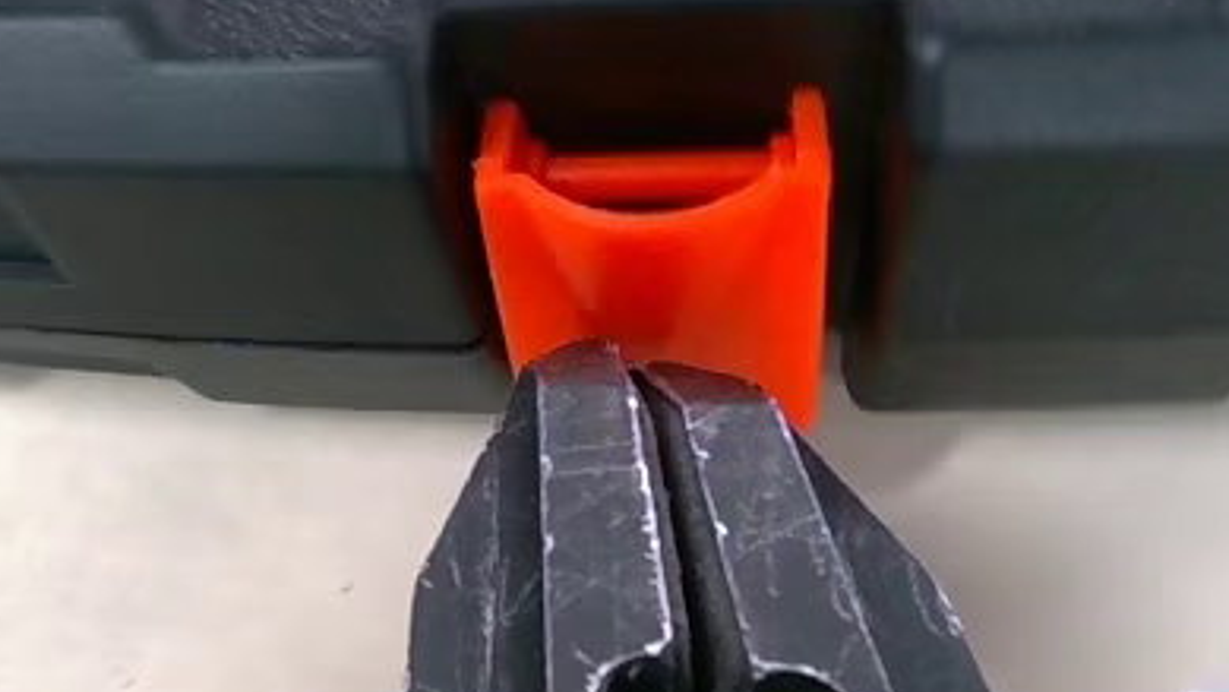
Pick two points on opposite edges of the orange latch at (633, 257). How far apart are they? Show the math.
Actual span ~ 2.6 cm
Opposite edges: (484, 257), (829, 257)
Apparent span = 829 - 484 = 345 px
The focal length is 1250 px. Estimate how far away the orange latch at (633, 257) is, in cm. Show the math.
Distance = focal length * actual span / apparent span = 1250 * 2.6 / 345 = 9.4 cm
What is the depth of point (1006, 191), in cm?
9.1
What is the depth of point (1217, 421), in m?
0.13
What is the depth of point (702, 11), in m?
0.09
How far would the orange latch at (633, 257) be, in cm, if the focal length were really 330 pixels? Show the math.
Distance = focal length * actual span / apparent span = 330 * 2.6 / 345 = 2.5 cm
